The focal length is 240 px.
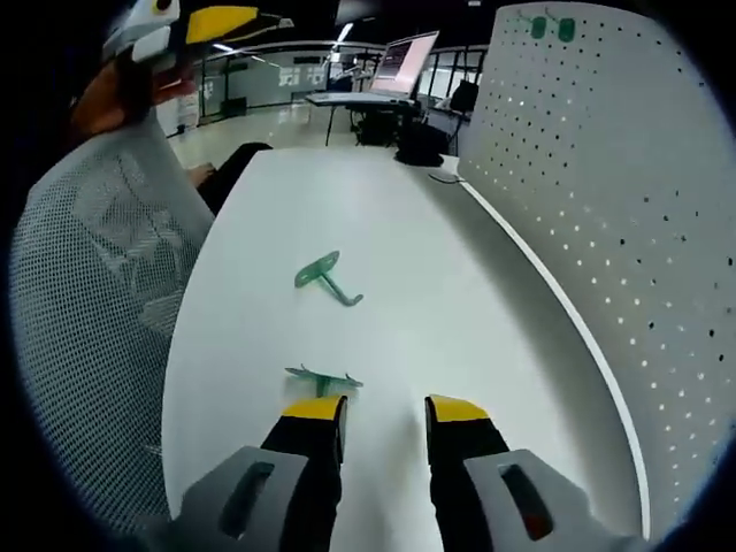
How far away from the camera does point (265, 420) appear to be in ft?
0.366

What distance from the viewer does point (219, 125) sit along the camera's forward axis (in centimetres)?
380.9

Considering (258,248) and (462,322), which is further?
(258,248)

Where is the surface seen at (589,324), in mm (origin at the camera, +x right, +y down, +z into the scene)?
(213, 44, 179)

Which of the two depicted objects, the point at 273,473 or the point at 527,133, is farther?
the point at 527,133

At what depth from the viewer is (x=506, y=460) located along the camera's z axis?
48 mm

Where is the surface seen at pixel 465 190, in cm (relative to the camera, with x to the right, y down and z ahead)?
(14.4, -15.9, 38.2)

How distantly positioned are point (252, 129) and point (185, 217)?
4.907 meters

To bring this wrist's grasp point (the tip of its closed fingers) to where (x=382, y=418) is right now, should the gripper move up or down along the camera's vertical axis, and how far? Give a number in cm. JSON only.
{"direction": "down", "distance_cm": 2.4}

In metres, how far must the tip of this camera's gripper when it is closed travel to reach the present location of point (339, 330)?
0.058

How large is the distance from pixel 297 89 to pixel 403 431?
588.7 cm

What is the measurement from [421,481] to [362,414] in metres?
0.054

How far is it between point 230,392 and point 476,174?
16.58 inches

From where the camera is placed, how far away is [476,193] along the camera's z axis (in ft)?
1.194

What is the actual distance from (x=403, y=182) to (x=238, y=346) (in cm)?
32.5

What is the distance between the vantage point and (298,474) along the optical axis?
0.049 metres

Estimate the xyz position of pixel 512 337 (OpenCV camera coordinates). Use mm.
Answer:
(109, 47, 179)

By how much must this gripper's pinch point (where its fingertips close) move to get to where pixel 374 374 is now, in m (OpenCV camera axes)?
(-0.016, 0.003, 0.017)

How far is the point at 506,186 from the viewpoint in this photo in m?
0.290

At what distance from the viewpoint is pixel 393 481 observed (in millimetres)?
99

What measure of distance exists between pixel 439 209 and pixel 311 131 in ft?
13.325

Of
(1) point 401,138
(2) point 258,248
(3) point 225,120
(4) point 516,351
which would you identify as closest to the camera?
(4) point 516,351

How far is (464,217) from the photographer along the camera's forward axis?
308 mm

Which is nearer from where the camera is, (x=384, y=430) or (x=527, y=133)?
(x=384, y=430)

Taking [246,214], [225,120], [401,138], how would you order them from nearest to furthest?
[246,214] < [401,138] < [225,120]

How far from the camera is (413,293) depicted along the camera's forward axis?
198mm

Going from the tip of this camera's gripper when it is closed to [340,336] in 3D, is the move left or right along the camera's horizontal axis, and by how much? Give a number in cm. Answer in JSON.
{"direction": "left", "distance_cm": 3.9}
